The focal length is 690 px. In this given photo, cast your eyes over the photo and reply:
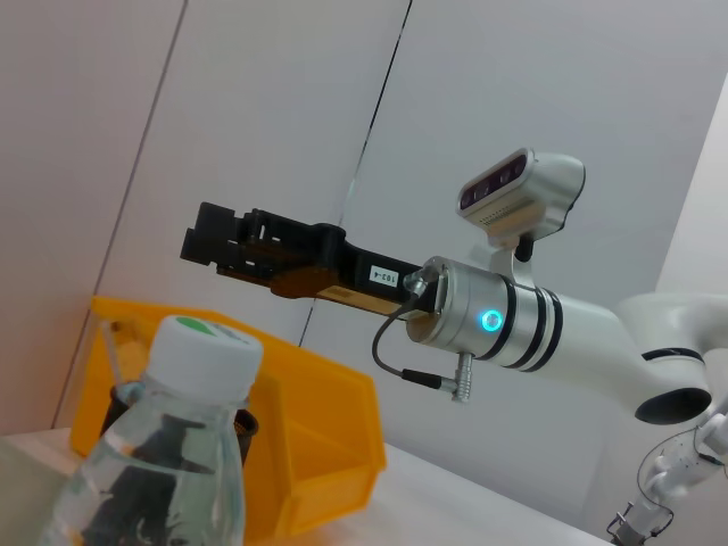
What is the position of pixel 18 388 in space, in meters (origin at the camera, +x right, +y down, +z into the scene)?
(-0.255, 0.085, 0.529)

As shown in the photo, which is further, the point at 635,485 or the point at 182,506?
the point at 635,485

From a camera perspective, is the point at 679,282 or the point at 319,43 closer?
the point at 319,43

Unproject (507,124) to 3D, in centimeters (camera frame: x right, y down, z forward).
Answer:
(19.2, -19.3, 88.3)

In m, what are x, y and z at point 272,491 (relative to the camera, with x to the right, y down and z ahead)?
(-0.054, 0.137, 0.442)

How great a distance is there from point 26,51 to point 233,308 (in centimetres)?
38.0

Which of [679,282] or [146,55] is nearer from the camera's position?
[146,55]

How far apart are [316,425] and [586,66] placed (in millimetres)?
570

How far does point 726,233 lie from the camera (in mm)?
2236

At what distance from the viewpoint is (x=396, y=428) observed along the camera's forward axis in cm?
90.8

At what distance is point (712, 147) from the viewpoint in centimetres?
226.4

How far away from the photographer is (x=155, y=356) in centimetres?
20.1

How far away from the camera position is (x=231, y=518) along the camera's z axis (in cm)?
20.8

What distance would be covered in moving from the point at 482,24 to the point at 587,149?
21.3cm

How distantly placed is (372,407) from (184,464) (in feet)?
1.22

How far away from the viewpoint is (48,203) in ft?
1.64

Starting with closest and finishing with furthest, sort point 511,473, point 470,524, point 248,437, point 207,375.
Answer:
point 207,375, point 248,437, point 470,524, point 511,473

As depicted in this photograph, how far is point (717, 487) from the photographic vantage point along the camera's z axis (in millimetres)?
2156

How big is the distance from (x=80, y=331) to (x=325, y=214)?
1.332 feet

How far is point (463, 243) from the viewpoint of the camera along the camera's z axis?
0.89 m

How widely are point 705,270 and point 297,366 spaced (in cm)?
203.3

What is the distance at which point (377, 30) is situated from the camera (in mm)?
872

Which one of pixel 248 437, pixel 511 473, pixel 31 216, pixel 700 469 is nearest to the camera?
pixel 248 437
